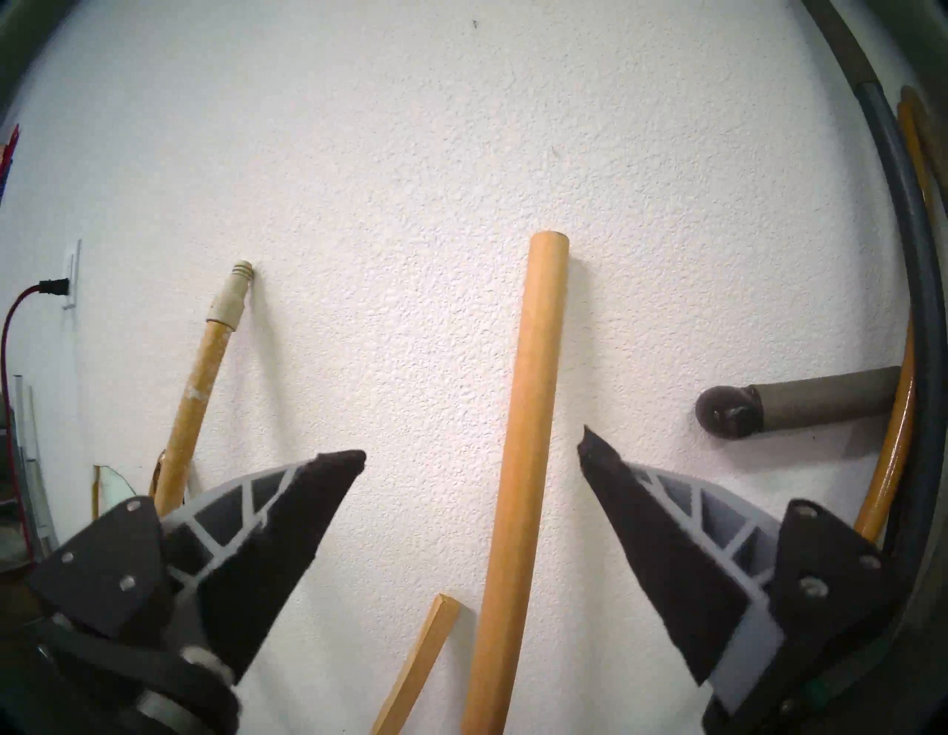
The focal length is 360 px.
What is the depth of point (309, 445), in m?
0.347
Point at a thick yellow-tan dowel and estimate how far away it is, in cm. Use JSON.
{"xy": [528, 436], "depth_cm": 23.6}
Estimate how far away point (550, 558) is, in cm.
29.4
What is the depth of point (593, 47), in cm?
26.7
